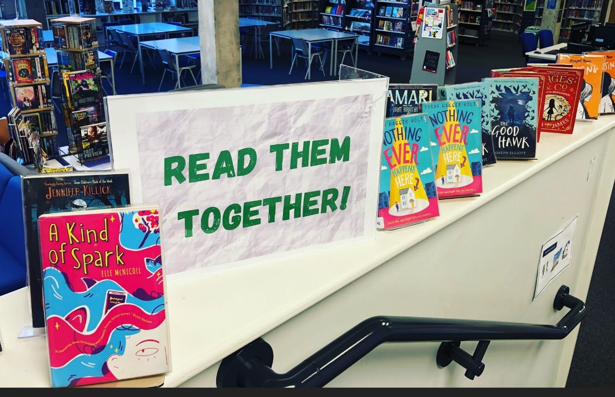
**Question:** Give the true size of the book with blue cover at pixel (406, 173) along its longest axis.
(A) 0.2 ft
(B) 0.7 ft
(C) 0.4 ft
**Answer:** B

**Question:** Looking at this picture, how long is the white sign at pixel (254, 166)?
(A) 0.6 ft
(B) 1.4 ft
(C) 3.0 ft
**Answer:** B

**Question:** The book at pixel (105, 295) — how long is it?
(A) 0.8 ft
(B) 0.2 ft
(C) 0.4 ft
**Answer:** A

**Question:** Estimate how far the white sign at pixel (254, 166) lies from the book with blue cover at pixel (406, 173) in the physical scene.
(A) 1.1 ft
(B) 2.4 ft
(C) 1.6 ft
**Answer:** A

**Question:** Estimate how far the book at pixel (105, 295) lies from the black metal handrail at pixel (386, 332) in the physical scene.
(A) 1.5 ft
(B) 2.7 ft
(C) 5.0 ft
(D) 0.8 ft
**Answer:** A

